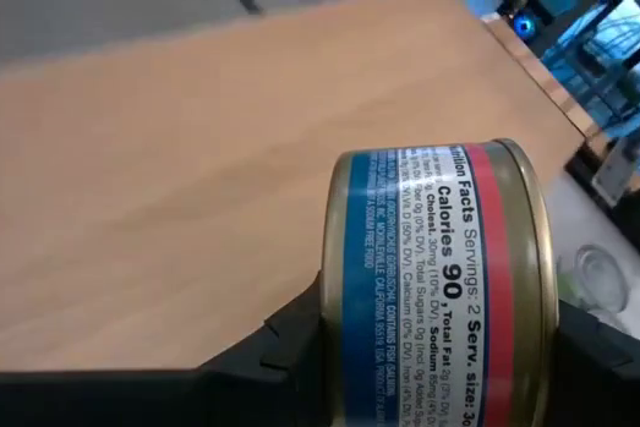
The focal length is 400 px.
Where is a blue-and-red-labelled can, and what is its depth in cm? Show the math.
Pixel: (441, 282)
Edges: (321, 300), (555, 287)
Size in pixels = sqrt((555 - 321)**2 + (300 - 287)**2) = 234 px
True size ~ 4.4 cm
Depth = focal length * true size / size in pixels = 400 * 4.4 / 234 = 7.5 cm
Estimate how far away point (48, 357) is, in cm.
10.9
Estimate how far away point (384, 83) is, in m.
0.23
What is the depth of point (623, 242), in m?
0.57
